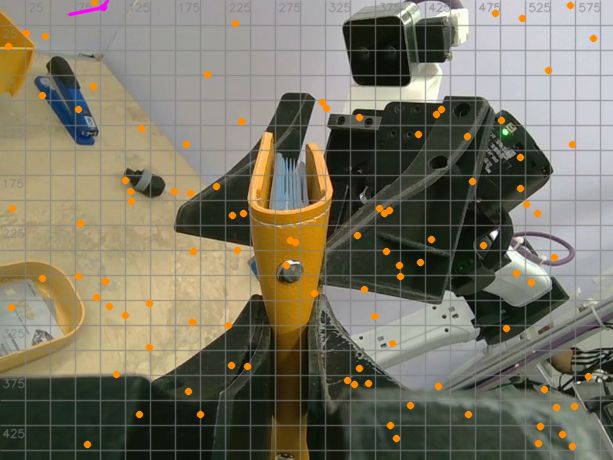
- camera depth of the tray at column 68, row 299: 0.488 m
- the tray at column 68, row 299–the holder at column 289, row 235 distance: 0.486 m
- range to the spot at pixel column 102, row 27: 0.862 m
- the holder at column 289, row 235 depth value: 0.097 m
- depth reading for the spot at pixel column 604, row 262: 0.725 m
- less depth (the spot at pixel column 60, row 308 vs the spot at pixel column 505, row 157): The spot at pixel column 505, row 157
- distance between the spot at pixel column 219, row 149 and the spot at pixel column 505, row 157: 0.695 m
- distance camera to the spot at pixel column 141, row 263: 0.633 m
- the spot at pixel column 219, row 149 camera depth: 0.875 m
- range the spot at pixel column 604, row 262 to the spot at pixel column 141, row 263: 0.798 m
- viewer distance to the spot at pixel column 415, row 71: 0.245 m
